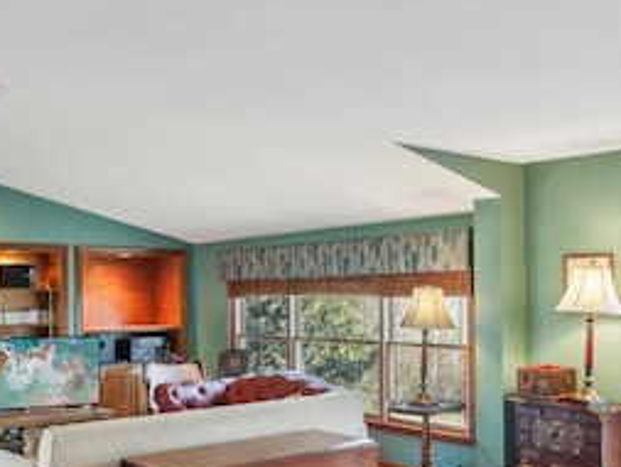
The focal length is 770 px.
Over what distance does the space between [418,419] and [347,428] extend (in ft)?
6.21

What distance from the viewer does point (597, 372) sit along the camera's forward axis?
4.77 m

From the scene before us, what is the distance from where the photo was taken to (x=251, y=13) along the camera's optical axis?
2401mm

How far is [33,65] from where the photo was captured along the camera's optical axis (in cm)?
285

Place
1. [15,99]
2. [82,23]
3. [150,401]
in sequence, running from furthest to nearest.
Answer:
1. [150,401]
2. [15,99]
3. [82,23]

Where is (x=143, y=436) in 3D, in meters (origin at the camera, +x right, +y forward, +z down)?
(-0.71, 3.11, 0.86)

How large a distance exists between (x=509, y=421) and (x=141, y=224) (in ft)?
12.7

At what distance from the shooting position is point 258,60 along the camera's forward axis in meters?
2.88

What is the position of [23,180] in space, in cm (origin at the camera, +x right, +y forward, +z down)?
(-241, 620, -44)

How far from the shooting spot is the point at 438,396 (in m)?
5.82

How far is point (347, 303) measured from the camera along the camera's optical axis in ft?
21.6

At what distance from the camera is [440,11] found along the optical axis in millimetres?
2457

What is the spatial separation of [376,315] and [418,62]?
3591 millimetres

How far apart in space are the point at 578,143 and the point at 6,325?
4806 mm

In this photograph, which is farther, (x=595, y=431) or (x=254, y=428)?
(x=595, y=431)

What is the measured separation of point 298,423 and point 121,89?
6.00 ft

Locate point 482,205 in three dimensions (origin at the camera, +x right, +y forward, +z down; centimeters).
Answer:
(107, 516, -16)

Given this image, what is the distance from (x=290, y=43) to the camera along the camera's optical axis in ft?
8.84

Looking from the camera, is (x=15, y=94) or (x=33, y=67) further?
(x=15, y=94)

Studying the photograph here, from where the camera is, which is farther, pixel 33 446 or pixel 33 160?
pixel 33 160

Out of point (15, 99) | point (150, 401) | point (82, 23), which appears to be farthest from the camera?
point (150, 401)

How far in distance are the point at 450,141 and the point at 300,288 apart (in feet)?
8.69

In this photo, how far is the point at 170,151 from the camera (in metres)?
5.08
